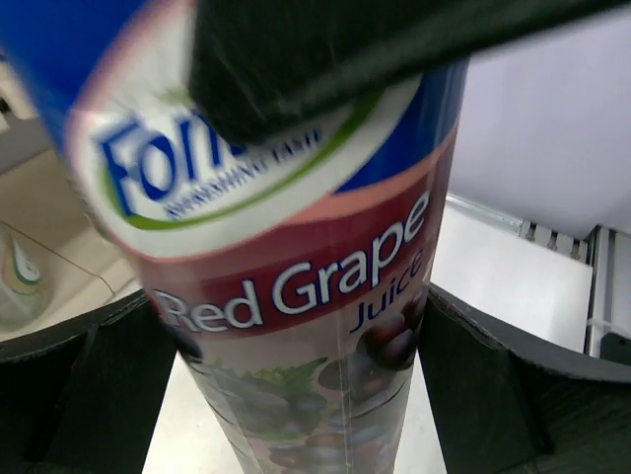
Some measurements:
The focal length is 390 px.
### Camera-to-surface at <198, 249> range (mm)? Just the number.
66

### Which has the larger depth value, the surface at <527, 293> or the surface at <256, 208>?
surface at <527, 293>

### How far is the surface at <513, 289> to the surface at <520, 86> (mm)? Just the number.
255

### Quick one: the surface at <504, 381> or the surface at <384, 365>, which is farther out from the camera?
surface at <384, 365>

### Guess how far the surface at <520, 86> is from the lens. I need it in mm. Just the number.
482

